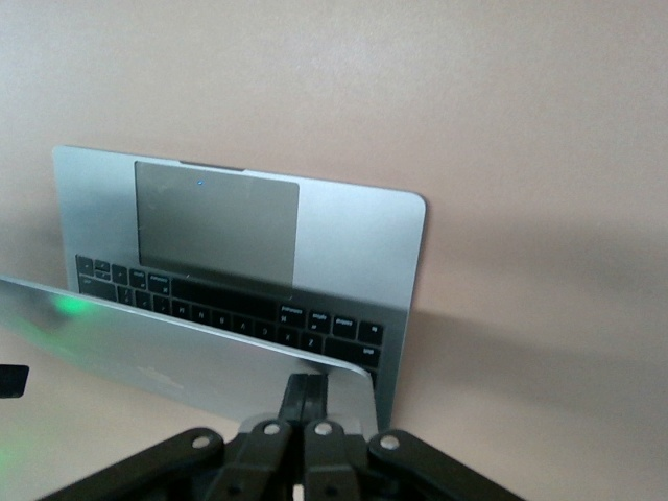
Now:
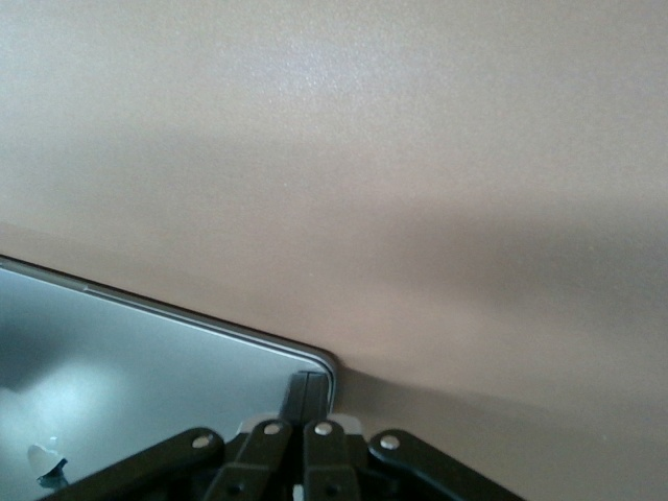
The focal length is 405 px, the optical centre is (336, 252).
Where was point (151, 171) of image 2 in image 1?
[292, 85]
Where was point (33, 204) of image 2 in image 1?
[201, 118]
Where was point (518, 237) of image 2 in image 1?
[538, 100]
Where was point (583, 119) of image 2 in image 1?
[576, 21]
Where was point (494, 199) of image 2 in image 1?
[523, 78]
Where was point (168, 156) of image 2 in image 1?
[305, 72]
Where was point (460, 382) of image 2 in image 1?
[505, 202]
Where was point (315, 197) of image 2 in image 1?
[408, 89]
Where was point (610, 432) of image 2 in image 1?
[599, 220]
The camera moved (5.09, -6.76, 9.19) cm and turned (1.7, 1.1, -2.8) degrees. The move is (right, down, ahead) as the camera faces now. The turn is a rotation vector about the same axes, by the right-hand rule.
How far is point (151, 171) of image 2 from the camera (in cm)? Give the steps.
Same point in image 1: (292, 85)
Lens distortion: small
Without the rotation = (292, 85) rotated by (-1.7, -1.1, 2.8) degrees = (293, 96)
Shift in x = 293 - 151 = 142 px
Pixels from centre = 293 - 336 = -43 px
Depth = (focal length × move right - pixels from centre × move ahead) / shift = (405 × 5.09 - (-43) × 9.19) / 142 = (2061.45 - (-395.17)) / 142 = 2456.62 / 142 = 17.3 cm
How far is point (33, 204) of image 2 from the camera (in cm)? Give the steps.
Same point in image 1: (201, 118)
Lens distortion: small
Without the rotation = (201, 118) rotated by (-1.7, -1.1, 2.8) degrees = (200, 124)
Shift in x = 200 - 33 = 167 px
Pixels from centre = 200 - 336 = -136 px
Depth = (focal length × move right - pixels from centre × move ahead) / shift = (405 × 5.09 - (-136) × 9.19) / 167 = (2061.45 - (-1249.84)) / 167 = 3311.29 / 167 = 19.8 cm
